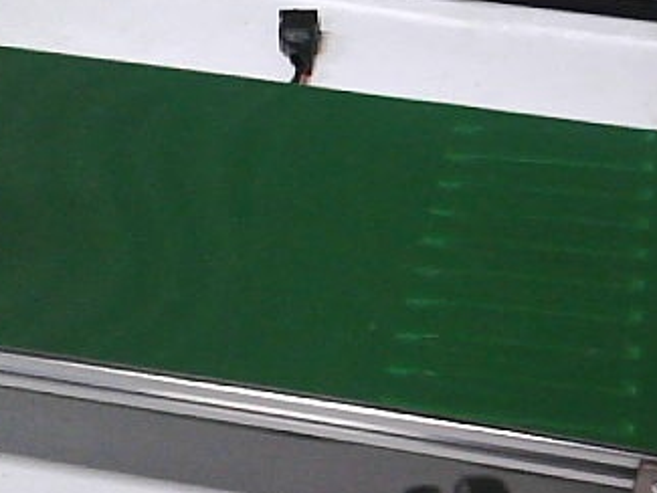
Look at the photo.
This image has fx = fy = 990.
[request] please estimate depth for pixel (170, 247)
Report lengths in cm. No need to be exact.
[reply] I'd say 36 cm.
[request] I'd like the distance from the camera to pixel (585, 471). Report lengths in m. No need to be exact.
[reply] Looks like 0.30 m.
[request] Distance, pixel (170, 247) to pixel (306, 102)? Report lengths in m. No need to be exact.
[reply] roughly 0.09 m
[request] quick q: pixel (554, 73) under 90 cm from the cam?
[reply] yes
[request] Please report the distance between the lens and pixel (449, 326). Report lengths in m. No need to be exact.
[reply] About 0.33 m from the camera.
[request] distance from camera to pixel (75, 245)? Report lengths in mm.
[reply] Close to 365 mm.
